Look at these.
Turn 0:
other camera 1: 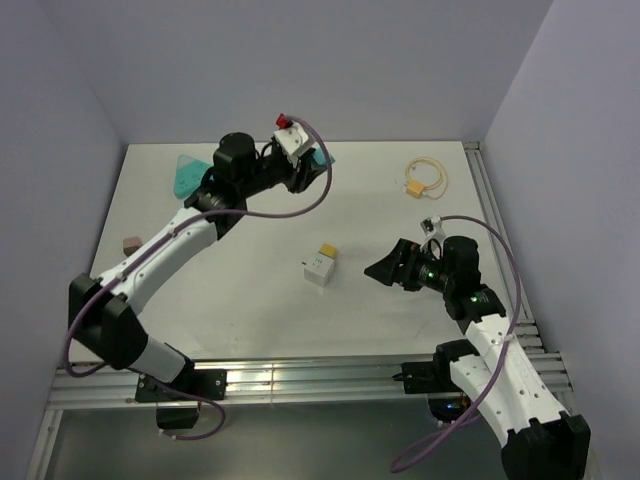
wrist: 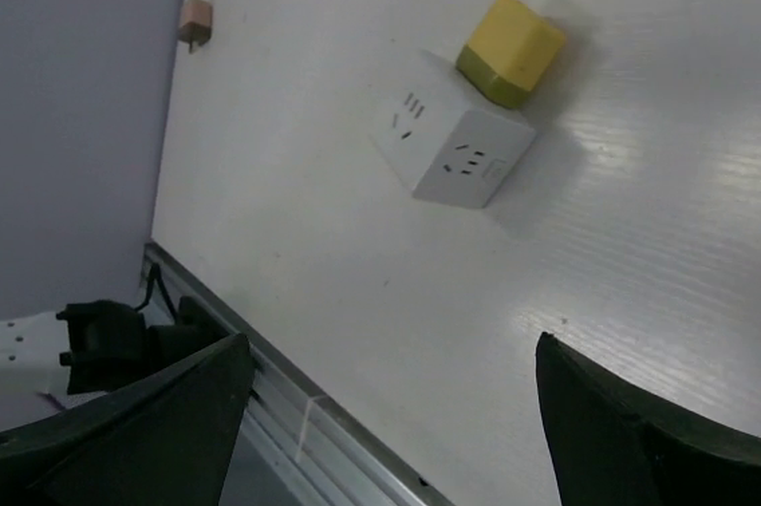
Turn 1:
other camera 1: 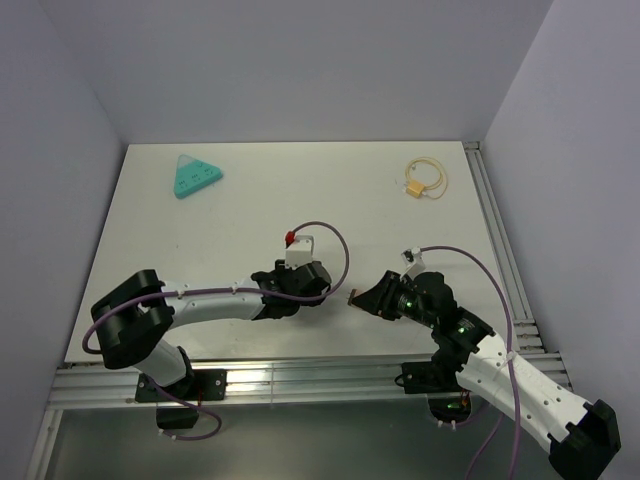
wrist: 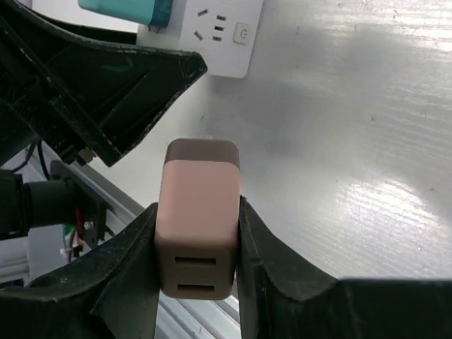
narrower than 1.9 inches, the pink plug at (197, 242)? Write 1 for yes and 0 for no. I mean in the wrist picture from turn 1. 1
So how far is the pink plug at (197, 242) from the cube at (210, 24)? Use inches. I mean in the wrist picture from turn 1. The distance is about 6.3 inches.
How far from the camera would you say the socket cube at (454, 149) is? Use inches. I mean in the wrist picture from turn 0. Roughly 10.6 inches.
